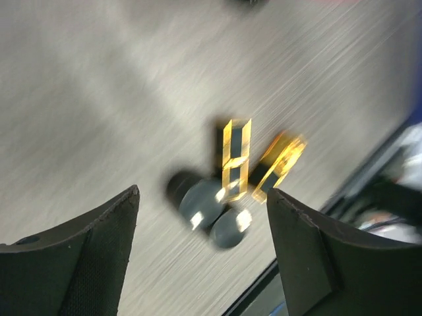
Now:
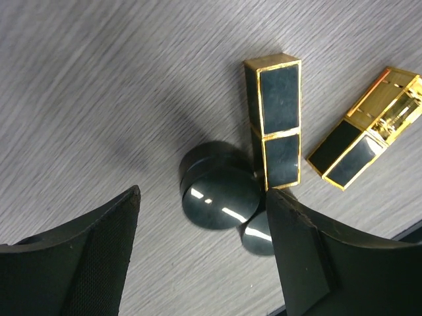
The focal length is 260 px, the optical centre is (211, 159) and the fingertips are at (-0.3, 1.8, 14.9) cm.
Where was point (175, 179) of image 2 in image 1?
[164, 193]
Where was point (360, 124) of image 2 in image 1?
[269, 163]
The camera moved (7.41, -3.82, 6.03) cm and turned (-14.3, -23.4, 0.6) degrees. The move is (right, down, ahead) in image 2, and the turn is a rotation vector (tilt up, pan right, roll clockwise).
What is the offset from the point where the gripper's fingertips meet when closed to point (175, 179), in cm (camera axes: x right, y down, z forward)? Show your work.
Match in image 1: (164, 193)
Lens distortion: small
Corrected for the turn = (164, 193) rotated by (14.3, 23.4, -0.6) degrees = (272, 127)
Disparity in x = 272 - 175 = 97 px
Pixels from centre = 272 - 211 = 61 px
Depth = (focal length * move right - pixels from centre * move ahead) / disparity = (260 * 7.41 - 61 * 6.03) / 97 = (1926.6 - 367.83) / 97 = 1558.77 / 97 = 16.1 cm
Right of the camera = (x - centre x) * depth / focal length = (175 - 211) * 16.1 / 260 = -2.2 cm
Down from the camera = (y - centre y) * depth / focal length = (179 - 159) * 16.1 / 260 = 1.2 cm
From the fingertips = (right, down, depth) - fingertips = (-2.2, 1.2, 16.1) - (-0.3, 1.8, 14.9) = (-1.9, -0.6, 1.2) cm
Between the fingers? maybe
